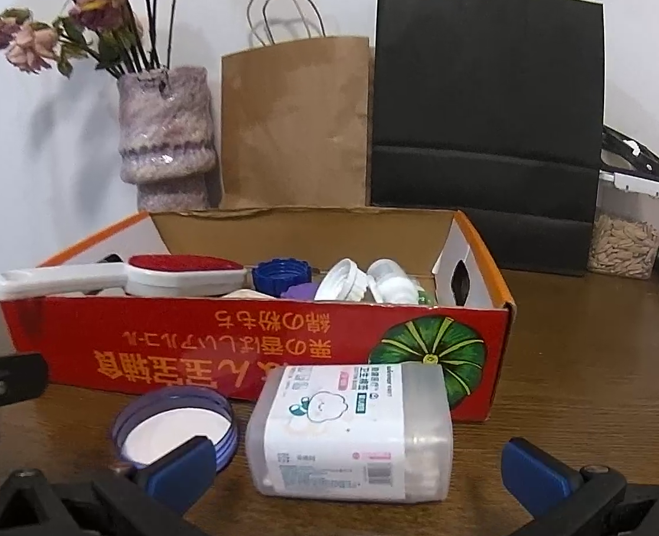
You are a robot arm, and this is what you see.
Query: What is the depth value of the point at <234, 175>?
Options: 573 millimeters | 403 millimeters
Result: 573 millimeters
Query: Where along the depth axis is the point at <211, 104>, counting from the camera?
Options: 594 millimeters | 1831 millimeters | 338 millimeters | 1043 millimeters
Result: 594 millimeters
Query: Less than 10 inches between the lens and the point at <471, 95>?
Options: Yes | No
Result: No
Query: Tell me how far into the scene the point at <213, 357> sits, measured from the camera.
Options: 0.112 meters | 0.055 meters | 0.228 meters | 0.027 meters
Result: 0.228 meters
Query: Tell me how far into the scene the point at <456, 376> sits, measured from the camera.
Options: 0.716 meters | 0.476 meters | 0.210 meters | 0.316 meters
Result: 0.210 meters
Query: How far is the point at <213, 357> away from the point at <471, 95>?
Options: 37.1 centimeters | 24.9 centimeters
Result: 37.1 centimeters
